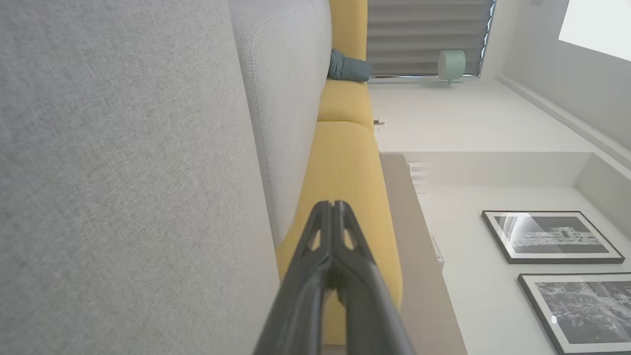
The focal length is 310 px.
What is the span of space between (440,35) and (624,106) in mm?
2006

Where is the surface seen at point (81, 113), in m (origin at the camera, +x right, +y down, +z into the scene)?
(-0.114, -0.031, 0.152)

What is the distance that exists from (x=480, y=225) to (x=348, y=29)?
192.5cm

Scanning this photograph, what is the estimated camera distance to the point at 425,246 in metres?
1.317

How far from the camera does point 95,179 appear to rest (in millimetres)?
160

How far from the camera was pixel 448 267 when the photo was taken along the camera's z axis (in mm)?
1540

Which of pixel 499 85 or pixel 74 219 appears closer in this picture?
pixel 74 219

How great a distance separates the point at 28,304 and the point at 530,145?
2.549 metres

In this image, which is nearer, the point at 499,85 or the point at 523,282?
the point at 523,282

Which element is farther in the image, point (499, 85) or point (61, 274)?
point (499, 85)

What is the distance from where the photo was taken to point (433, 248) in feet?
4.257

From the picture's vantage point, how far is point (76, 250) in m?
0.150

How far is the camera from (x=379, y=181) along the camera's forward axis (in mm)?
1252

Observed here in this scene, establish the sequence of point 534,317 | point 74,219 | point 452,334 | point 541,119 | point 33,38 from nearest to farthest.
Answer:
point 33,38, point 74,219, point 452,334, point 534,317, point 541,119

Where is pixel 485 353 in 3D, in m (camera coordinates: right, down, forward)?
(0.673, 0.698, 1.155)

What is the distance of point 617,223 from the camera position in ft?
5.743

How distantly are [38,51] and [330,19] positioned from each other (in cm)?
256.2

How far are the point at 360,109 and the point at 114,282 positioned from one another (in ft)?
6.047

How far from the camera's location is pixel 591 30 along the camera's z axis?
2.246 meters

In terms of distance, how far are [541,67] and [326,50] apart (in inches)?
93.13

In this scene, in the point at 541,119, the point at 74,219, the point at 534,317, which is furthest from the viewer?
the point at 541,119

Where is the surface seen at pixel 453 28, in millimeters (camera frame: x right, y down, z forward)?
(1563, -1701, 3419)

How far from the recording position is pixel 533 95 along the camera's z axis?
2.869 meters
